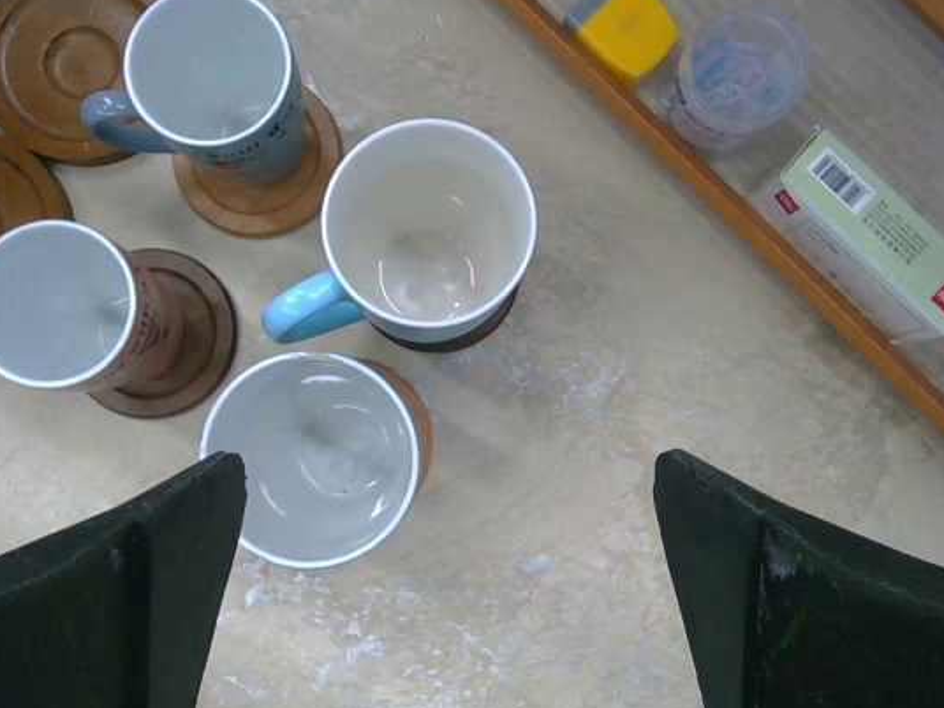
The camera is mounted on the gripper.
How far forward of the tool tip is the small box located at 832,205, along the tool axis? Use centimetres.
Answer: Around 19.1 cm to go.
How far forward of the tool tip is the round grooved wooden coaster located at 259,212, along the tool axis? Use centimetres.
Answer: Around 22.2 cm to go.
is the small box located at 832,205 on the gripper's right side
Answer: Yes.
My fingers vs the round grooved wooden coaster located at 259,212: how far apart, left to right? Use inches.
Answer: Should be 4.0 in to the left.
